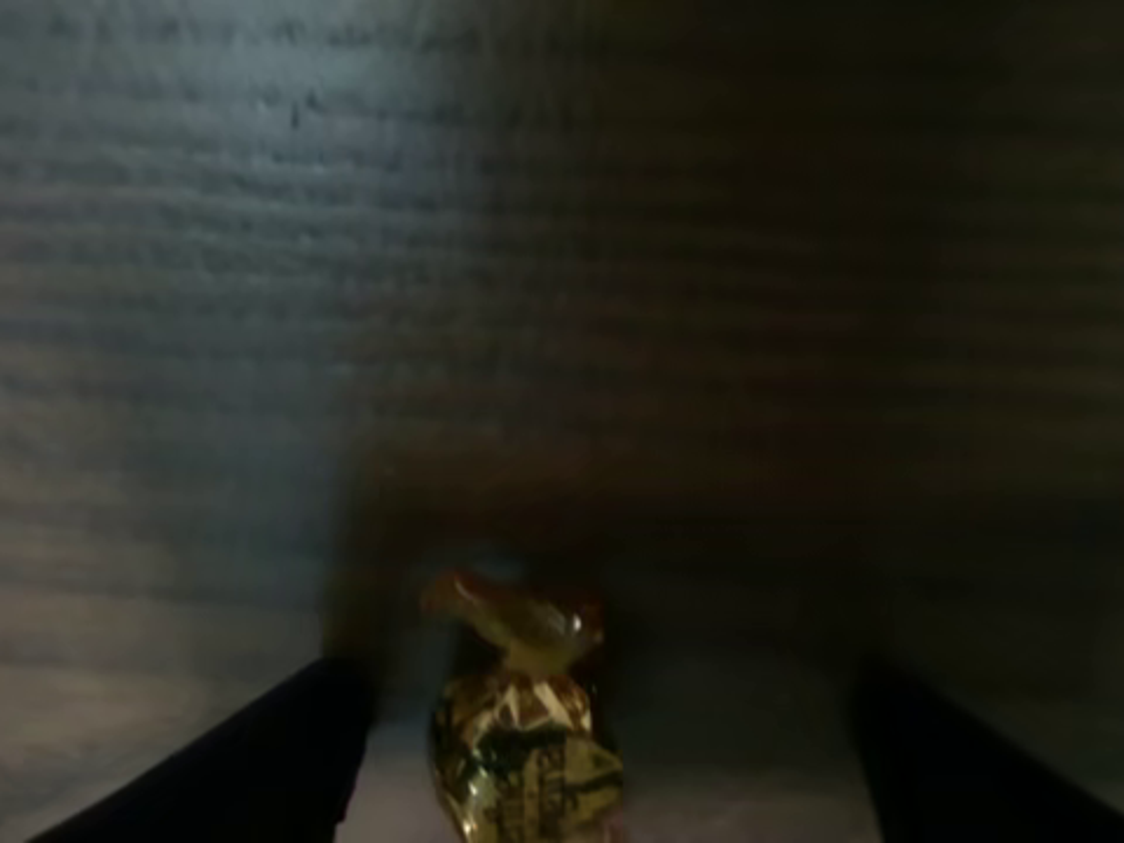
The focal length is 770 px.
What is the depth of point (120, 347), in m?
0.075
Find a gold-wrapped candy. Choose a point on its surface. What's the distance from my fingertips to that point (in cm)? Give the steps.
Where the fingertips would meet: pixel (621, 664), depth ≈ 9.9 cm
Gold-wrapped candy: pixel (525, 771), depth ≈ 7.8 cm
Ahead = object depth - fingertip depth = 7.8 - 9.9 = -2.1 cm
Right of the fingertips ≈ -1.0 cm
Down from the fingertips ≈ 0.5 cm
Straight-line distance = sqrt(ahead^2 + right^2 + down^2) = sqrt((-2.1)^2 + (-1.0)^2 + 0.5^2) = 2.4 cm
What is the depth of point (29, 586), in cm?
8.6
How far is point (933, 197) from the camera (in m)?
0.070
